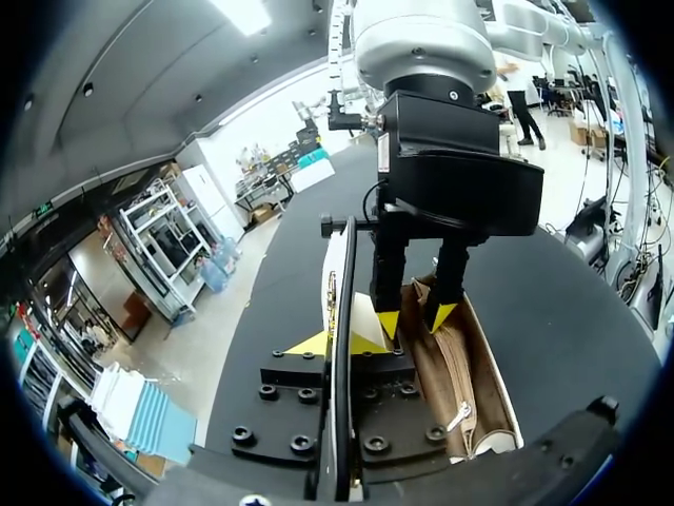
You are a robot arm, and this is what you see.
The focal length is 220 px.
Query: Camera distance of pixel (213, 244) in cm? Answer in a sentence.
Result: I'd estimate 394 centimeters.
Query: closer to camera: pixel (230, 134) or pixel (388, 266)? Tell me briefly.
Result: Closer: pixel (388, 266)
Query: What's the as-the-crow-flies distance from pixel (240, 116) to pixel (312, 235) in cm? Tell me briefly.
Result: 600 centimeters
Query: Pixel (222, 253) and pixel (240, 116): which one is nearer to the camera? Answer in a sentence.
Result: Pixel (222, 253) is closest.
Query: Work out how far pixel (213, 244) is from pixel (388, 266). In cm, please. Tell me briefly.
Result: 453 centimeters
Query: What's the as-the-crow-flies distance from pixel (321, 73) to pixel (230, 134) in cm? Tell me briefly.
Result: Somewhere around 301 centimeters.
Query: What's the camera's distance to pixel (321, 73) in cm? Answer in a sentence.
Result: Its depth is about 460 centimeters.
